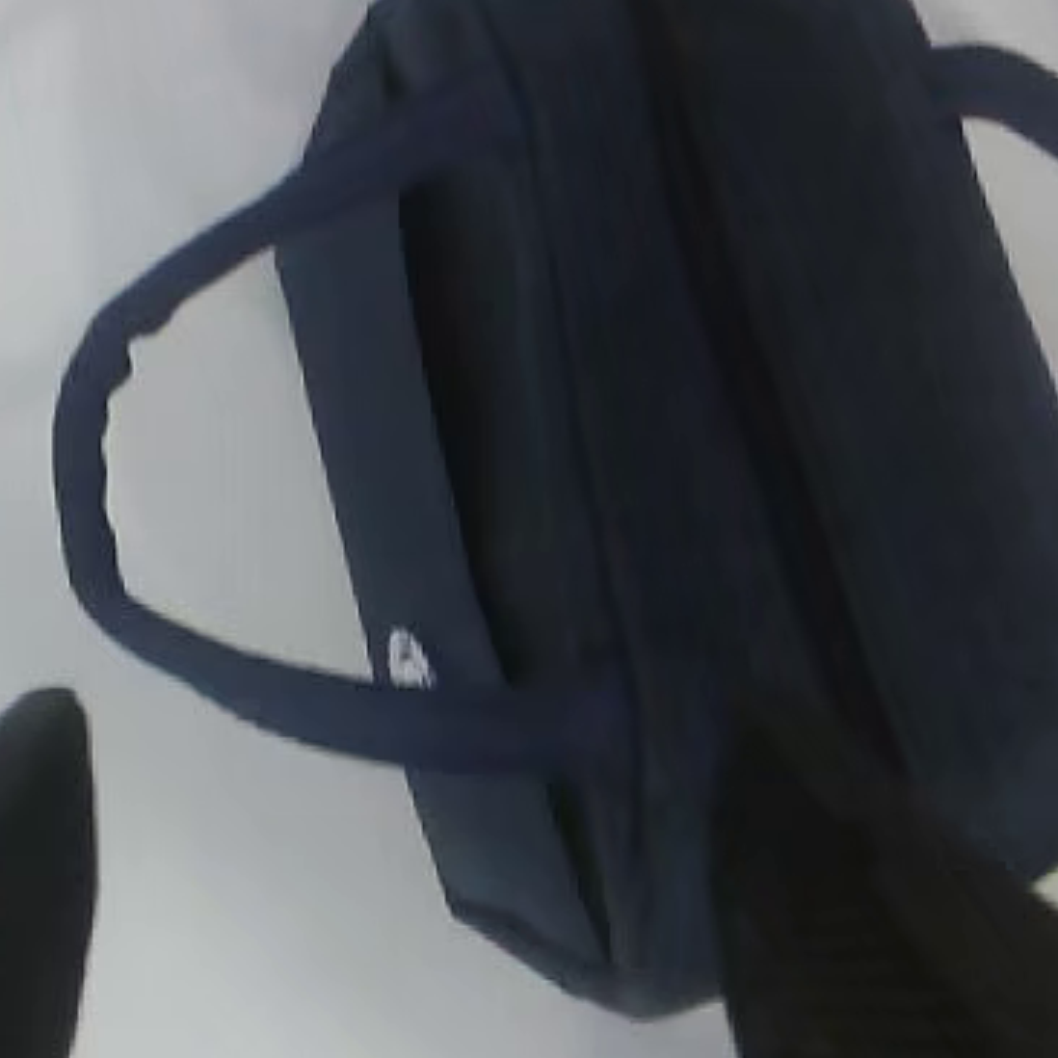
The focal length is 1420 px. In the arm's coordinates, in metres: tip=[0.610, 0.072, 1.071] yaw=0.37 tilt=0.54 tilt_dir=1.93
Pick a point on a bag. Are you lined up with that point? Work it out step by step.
Bag: pixel (686, 414)
Where the gripper would land: (387, 718)
Error right in the picture ≈ 0.058 m
Error up in the picture ≈ 0.057 m
Picture right, in the arm's axes = (cos(yaw), sin(yaw)) = (cos(0.37), sin(0.37)) = (0.932, 0.362)
Picture up, in the arm's axes = (-sin(yaw), cos(yaw)) = (-0.362, 0.932)
Move = error right × picture right + error up × picture up = 0.058 × (0.932, 0.362) + 0.057 × (-0.362, 0.932) = (0.033, 0.074) m
Target = tip + move = (0.610, 0.072) + (0.033, 0.074) = (0.643, 0.146) m
Distance to move = √(0.033² + 0.074²) = 0.081 m
Lined up (within 0.02 m)? 0.081 ≥ 0.02, so no
